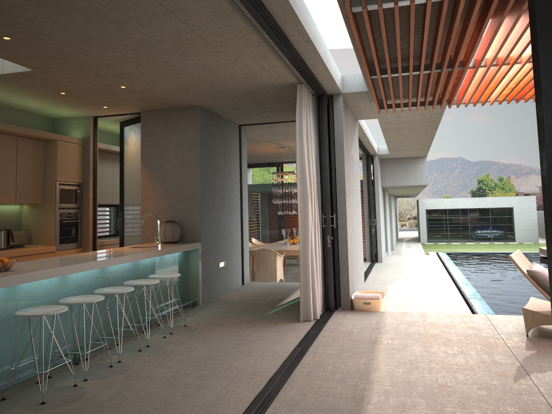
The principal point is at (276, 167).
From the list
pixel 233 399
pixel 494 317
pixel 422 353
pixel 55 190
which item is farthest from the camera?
pixel 55 190

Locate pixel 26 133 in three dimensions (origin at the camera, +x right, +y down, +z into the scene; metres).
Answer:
(-3.44, -0.46, 6.55)

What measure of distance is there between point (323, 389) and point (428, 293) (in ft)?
20.0

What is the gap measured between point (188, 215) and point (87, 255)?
6.49 feet

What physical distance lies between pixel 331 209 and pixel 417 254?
675 inches

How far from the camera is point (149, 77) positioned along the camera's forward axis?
222 inches

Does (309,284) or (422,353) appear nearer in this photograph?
(422,353)

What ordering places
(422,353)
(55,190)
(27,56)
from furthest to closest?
(55,190), (27,56), (422,353)

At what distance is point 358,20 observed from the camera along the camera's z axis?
4.08 meters

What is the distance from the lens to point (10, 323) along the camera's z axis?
12.6ft

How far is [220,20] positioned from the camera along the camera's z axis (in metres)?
4.01

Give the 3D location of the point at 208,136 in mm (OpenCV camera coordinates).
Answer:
(-1058, -487, 7512)

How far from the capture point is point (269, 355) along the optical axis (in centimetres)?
445

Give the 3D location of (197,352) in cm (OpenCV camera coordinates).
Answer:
(-76, 179, 459)

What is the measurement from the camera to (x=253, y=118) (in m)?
8.31

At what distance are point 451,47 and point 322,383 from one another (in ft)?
10.0

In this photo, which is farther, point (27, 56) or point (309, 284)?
point (309, 284)

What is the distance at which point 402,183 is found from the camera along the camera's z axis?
51.5 feet

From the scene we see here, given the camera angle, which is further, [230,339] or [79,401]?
[230,339]

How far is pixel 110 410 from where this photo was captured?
3296 mm

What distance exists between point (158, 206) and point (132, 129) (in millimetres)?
1534

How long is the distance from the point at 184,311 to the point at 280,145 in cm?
609

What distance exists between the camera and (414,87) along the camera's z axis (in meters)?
6.42
